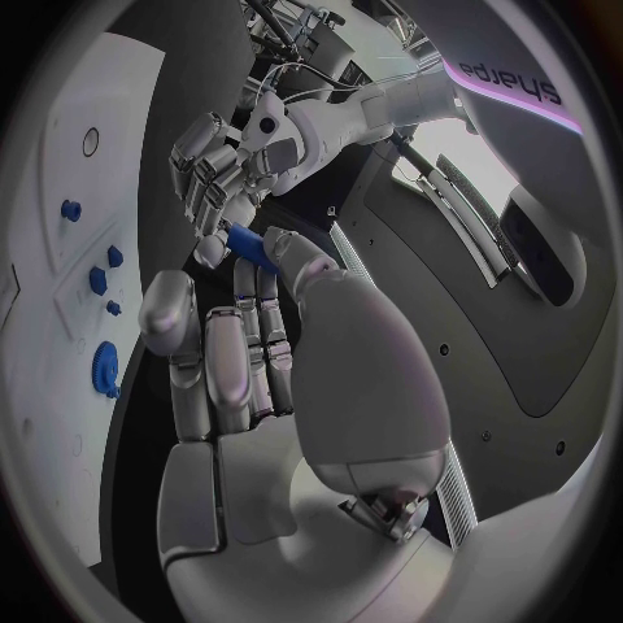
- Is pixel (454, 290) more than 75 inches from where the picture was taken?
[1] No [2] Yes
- 1
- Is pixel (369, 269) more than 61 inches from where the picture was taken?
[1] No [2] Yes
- 2
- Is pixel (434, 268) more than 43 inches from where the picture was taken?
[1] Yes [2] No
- 1
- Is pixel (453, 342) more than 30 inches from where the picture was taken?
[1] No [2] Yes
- 2
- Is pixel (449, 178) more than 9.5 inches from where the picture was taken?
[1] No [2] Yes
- 2
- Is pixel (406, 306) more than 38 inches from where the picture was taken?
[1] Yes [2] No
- 1
